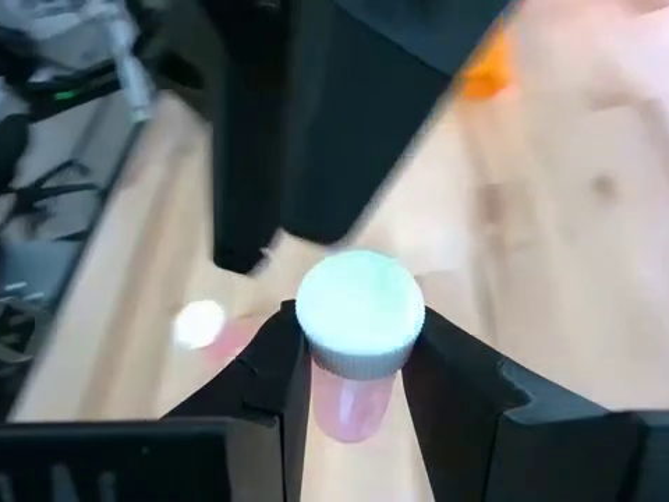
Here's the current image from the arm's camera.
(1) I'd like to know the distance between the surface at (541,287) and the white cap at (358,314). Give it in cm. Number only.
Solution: 20.2
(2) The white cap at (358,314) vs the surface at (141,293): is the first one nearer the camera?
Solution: yes
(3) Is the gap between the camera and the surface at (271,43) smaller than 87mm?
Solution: no
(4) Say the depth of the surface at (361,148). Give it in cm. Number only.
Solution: 7.3
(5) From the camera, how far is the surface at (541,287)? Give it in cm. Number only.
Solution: 25.7
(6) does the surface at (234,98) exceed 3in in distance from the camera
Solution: yes
